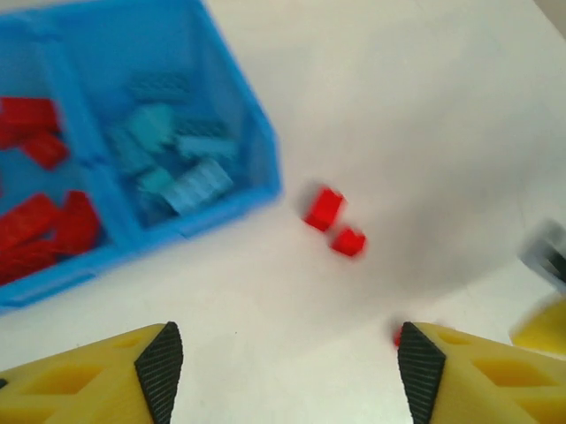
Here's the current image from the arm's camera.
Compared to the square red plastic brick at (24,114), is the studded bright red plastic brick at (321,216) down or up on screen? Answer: Down.
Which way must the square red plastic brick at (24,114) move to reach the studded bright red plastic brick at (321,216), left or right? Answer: Right.
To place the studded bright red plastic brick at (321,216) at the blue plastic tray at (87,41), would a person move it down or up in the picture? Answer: Up.
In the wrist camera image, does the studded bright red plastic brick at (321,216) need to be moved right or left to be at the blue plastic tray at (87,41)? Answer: Left.
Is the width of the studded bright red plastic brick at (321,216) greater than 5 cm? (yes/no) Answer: No.
